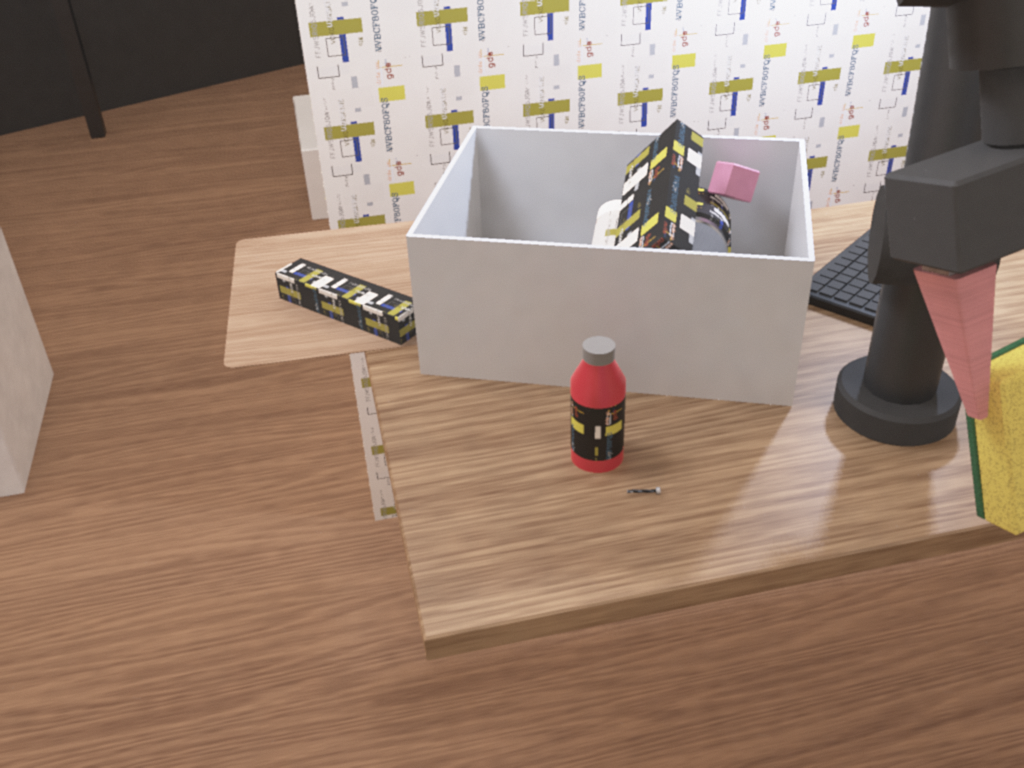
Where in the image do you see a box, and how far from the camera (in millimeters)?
(662, 192), 1042 millimeters

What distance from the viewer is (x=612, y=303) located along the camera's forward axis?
102.5 centimetres

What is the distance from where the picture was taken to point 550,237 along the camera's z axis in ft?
4.358

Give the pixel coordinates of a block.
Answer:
(733, 181)

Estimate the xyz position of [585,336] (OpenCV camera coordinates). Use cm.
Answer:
(7.6, -4.9, 105.4)

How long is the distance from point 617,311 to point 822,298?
12.35 inches

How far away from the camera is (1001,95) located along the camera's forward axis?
526mm

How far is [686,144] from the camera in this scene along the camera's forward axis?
42.81 inches

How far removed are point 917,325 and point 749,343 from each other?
0.159 m

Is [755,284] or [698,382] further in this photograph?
[698,382]

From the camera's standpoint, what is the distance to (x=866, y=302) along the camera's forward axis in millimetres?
1186

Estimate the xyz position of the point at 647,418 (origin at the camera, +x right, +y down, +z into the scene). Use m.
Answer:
(0.140, 0.036, 1.047)

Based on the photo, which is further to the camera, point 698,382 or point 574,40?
point 574,40

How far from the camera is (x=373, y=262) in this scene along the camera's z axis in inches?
52.76

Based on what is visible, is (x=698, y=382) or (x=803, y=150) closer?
(x=698, y=382)

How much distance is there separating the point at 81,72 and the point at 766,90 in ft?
9.336

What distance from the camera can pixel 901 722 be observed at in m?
1.612

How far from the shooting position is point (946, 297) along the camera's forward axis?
550 mm

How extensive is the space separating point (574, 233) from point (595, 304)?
0.311 meters
